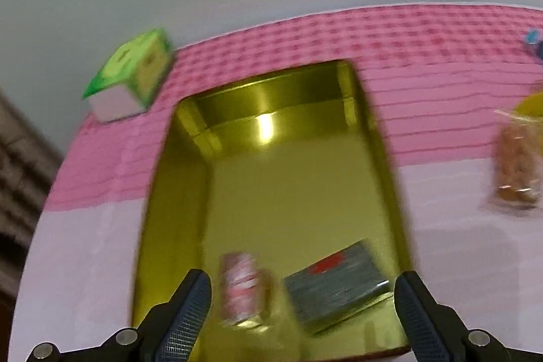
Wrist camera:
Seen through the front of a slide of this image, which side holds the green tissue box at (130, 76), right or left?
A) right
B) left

B

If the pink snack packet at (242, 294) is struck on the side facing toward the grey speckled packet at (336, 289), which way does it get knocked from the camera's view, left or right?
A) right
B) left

B

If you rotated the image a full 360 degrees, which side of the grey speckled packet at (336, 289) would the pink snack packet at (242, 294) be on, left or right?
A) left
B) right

A

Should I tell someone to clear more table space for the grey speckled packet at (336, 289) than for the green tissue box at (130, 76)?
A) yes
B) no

B

